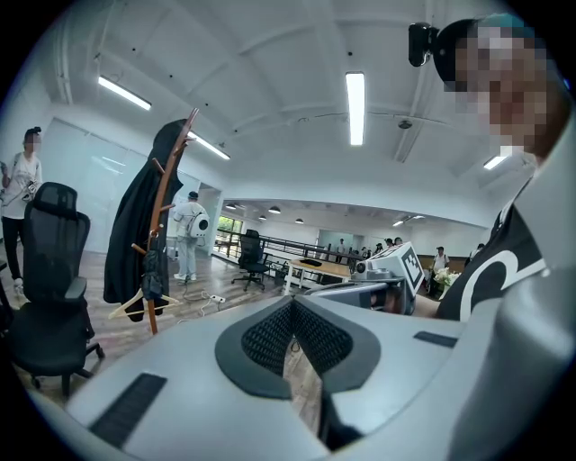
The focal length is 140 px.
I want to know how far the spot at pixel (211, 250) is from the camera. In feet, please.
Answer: Roughly 14.4 feet
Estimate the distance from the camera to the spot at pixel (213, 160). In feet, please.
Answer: Roughly 12.9 feet
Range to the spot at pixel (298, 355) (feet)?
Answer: Roughly 3.5 feet
